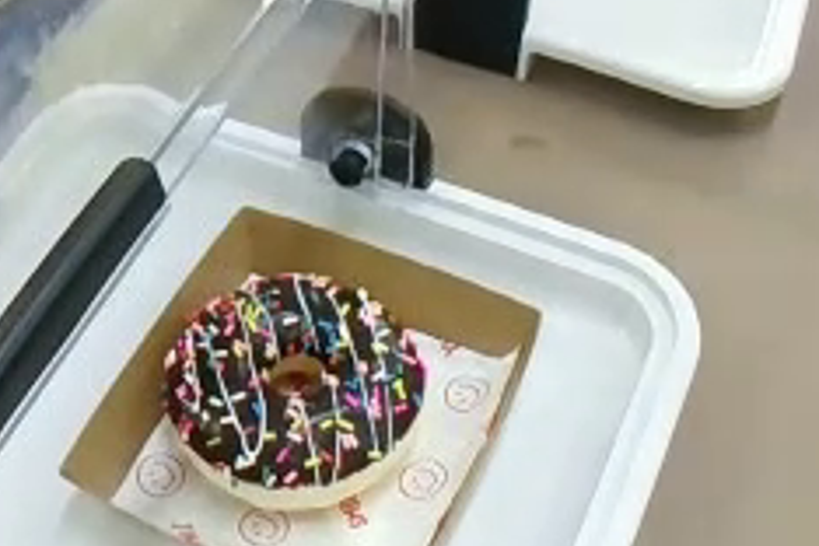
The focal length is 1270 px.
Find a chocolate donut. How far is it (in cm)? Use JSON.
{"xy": [292, 383], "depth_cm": 44.7}
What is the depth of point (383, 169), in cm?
50.1
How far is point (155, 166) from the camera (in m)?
0.29
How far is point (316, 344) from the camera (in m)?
0.46
